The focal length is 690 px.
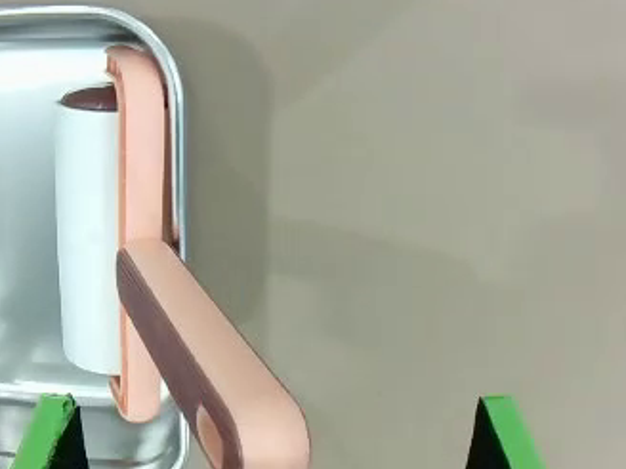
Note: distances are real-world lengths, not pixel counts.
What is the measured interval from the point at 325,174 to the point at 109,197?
0.294ft

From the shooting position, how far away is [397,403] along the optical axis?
12.21 inches

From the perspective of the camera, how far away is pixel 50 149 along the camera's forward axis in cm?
26.4

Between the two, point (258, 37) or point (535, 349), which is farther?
point (535, 349)

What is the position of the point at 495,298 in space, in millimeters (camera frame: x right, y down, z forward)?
(79, 28, 295)

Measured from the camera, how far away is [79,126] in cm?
21.7

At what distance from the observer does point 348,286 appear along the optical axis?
290 millimetres

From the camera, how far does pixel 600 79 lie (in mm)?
264

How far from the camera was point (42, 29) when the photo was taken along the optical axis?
0.233 m

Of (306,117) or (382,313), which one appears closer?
(306,117)

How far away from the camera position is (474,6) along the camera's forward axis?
254 millimetres

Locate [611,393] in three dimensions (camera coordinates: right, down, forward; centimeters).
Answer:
(14.8, 7.8, 31.5)

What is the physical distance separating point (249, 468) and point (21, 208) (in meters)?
0.187

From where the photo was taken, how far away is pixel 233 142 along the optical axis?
26.8cm

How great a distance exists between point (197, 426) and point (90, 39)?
0.534 ft

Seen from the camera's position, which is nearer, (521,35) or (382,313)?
(521,35)

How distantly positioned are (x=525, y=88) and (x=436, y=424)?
0.518ft
